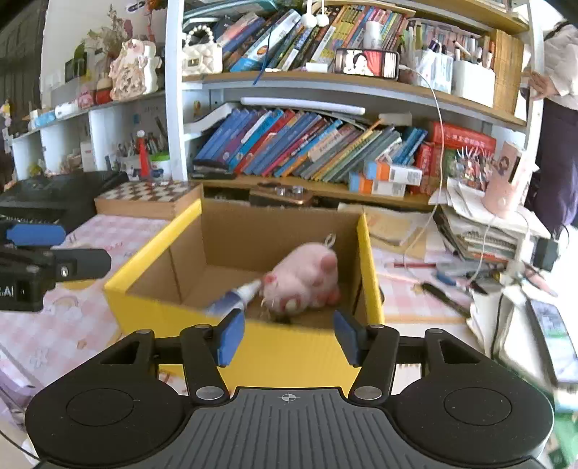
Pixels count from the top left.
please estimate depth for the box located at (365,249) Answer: Estimated at 28.3 centimetres.
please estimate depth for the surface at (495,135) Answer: Estimated at 66.4 centimetres.
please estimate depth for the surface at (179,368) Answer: Estimated at 24.3 centimetres.
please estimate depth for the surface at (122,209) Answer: Estimated at 58.4 centimetres.
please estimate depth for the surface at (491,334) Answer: Estimated at 28.4 centimetres.
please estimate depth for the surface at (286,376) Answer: Estimated at 21.0 centimetres.
